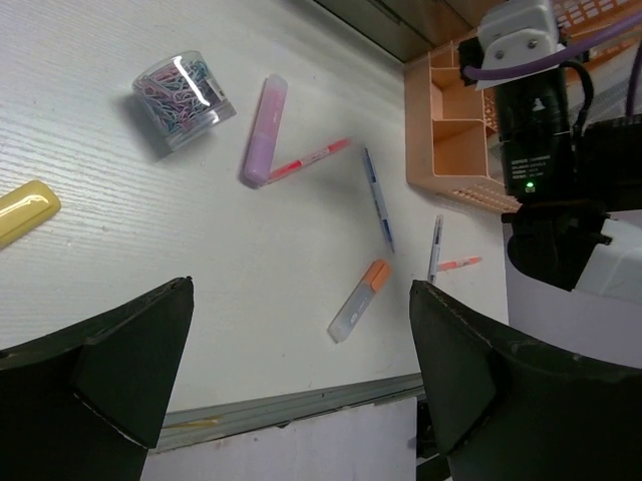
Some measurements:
Q: How should I move, left or right, to get my gripper in line with the yellow highlighter @ (32,204)?
A: left
Q: How should I move, left or right, to get my gripper in line with the slim blue-and-white pen @ (373,179)?
A: right
Q: How should I move, left or right, to get my gripper in line with the pink pen @ (288,169)?
A: left
Q: How should I move, left or right, to get my gripper in line with the purple highlighter @ (275,90)?
A: left
Q: Moving forward 60 cm along where it's aimed, does the hand stay short of the pink pen @ (288,169)?
A: no
Q: Compute the distance along the gripper's forward axis from the finger tips to the yellow highlighter @ (32,204). Round it.
A: around 9 cm
